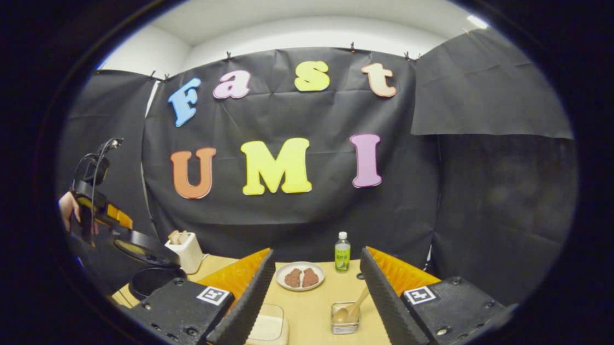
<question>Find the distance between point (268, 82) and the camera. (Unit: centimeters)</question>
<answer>about 87.9 cm</answer>
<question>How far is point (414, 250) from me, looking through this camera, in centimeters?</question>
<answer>about 82.5 cm</answer>
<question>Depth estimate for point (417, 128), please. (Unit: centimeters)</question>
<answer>about 80.8 cm</answer>
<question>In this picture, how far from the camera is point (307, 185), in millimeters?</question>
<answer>about 879 mm</answer>
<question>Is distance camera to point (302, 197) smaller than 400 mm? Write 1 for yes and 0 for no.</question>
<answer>0</answer>
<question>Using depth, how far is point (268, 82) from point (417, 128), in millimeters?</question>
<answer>about 889 mm</answer>
